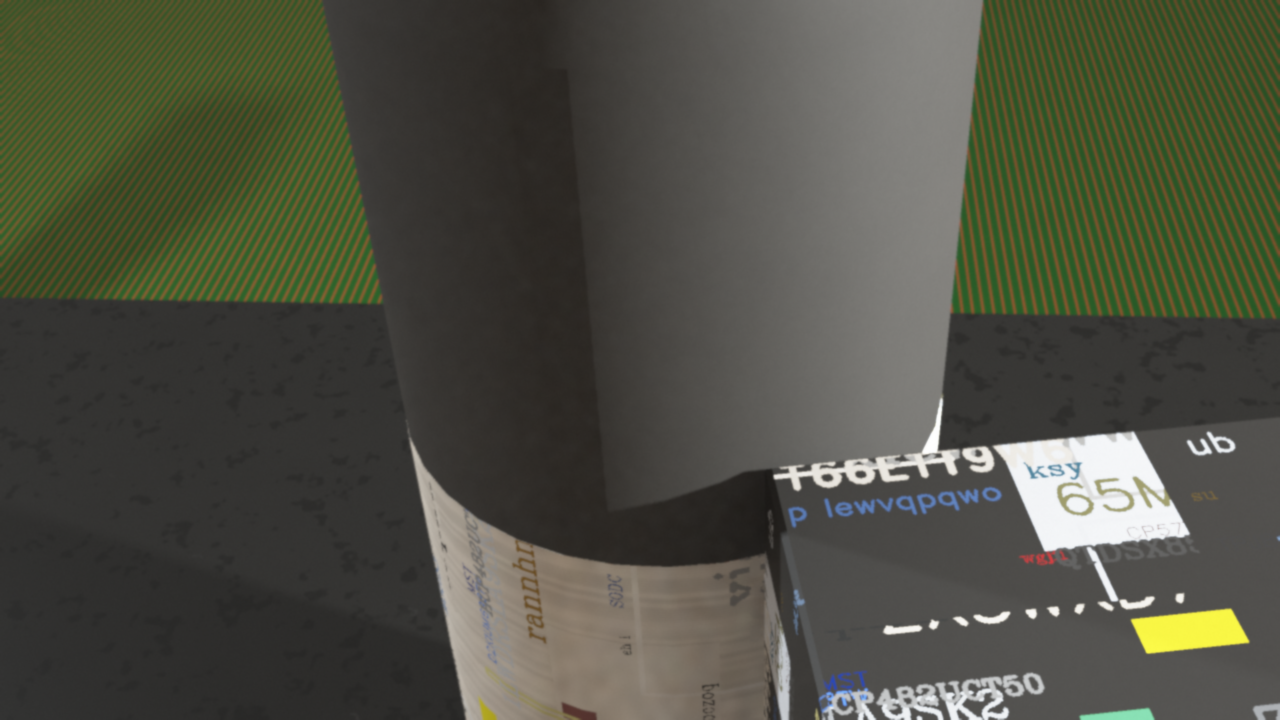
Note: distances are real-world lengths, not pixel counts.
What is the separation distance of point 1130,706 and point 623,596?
0.075 metres

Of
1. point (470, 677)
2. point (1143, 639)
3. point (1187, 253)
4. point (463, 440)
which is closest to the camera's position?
point (1143, 639)

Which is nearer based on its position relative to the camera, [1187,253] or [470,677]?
[470,677]

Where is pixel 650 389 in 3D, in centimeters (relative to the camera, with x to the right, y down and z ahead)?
(0.1, 0.4, 18.2)

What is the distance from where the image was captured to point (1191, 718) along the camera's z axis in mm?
157

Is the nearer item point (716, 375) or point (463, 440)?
point (716, 375)

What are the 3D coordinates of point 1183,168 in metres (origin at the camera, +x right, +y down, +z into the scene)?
(0.775, -0.273, 2.042)

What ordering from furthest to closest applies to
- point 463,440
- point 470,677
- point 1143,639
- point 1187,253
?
point 1187,253
point 470,677
point 463,440
point 1143,639

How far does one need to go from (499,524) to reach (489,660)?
0.037 metres

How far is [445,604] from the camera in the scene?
24.8 centimetres

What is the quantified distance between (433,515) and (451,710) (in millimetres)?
165

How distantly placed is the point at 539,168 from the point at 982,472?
0.235 ft

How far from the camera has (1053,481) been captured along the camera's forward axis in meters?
0.187

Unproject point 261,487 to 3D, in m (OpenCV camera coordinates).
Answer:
(-0.119, 0.040, 0.449)

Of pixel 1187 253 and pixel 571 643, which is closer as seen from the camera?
pixel 571 643

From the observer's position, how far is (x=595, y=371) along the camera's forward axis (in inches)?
7.15

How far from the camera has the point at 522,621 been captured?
0.724ft

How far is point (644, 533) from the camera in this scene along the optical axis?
7.83 inches

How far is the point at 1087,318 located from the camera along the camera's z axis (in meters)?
0.495

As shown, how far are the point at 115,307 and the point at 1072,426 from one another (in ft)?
1.123

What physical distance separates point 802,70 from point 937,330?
61 millimetres

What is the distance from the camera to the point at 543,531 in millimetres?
204

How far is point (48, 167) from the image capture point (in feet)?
7.255
